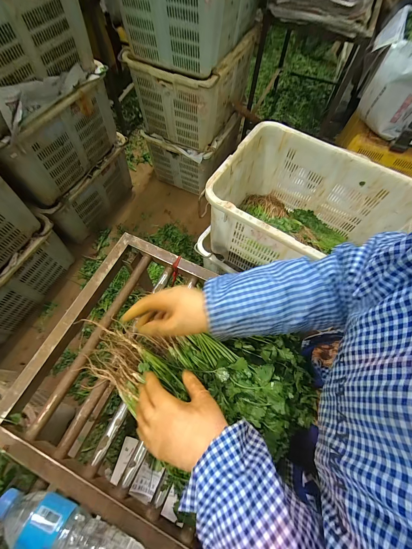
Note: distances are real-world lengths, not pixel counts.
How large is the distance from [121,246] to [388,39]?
5.417 feet

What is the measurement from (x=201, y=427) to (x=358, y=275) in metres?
0.268

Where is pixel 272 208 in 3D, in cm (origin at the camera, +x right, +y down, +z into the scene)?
(30.3, -30.1, 104.6)

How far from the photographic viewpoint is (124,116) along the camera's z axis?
6.240ft

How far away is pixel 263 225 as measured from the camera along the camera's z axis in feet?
2.163

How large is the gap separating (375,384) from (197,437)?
0.205 m

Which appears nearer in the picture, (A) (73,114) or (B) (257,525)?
(B) (257,525)

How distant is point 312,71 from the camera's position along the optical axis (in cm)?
212.2

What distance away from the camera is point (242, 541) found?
216 mm

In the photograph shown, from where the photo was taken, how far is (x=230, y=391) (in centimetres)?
36.4

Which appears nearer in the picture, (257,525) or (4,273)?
(257,525)

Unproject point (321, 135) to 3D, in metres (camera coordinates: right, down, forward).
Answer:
(0.967, -1.164, 1.917)

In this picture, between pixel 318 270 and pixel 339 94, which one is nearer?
pixel 318 270

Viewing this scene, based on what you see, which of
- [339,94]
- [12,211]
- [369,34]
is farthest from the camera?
[339,94]

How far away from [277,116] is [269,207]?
1506mm

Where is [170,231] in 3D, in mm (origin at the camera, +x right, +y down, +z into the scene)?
(-230, -279, 1496)

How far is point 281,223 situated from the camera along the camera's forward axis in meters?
0.975

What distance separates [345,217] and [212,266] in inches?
24.73

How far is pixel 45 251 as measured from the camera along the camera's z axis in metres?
1.142

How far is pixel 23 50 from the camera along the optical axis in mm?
777

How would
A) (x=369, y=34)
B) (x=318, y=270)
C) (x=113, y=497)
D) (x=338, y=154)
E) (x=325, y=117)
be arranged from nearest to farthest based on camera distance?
(x=318, y=270) < (x=113, y=497) < (x=338, y=154) < (x=369, y=34) < (x=325, y=117)

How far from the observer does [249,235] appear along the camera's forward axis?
29.62 inches

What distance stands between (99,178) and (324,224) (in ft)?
3.987
